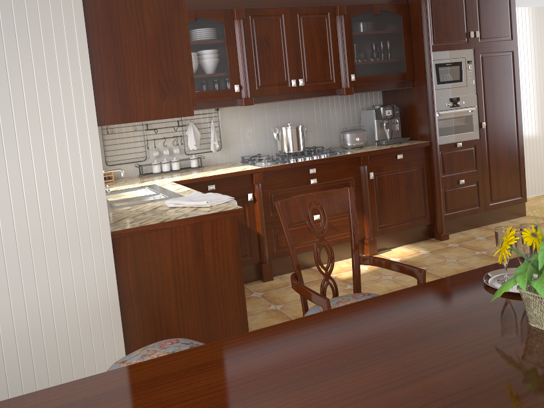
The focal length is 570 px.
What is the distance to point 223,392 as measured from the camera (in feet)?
3.76

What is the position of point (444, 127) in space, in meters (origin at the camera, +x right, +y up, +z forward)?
(1.42, 0.64, 4.72)

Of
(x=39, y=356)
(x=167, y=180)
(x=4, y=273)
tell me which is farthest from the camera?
(x=167, y=180)

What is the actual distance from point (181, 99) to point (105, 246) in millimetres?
705

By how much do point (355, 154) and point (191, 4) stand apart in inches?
64.3

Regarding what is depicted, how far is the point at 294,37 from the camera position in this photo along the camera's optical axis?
4.15 meters

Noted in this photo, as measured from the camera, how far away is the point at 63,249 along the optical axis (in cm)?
216

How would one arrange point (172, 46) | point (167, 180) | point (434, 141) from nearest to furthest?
point (172, 46) → point (167, 180) → point (434, 141)

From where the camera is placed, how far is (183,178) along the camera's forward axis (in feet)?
12.5

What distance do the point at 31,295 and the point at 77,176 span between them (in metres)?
0.47

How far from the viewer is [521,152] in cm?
512

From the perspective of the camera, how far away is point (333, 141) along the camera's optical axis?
4.95m

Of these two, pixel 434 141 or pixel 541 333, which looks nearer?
pixel 541 333

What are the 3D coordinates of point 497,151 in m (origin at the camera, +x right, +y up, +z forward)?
(1.95, 0.46, 4.99)

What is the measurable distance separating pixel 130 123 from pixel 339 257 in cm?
187

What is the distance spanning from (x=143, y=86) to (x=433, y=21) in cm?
300

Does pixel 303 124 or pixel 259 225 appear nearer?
pixel 259 225

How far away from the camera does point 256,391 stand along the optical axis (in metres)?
1.14

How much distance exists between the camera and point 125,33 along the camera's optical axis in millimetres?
2334

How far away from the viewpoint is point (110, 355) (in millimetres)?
2379

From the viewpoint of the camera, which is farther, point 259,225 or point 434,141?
point 434,141

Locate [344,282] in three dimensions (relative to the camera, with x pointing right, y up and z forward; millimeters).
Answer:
(493, -526, 3978)

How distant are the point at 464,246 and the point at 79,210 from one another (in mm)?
3242
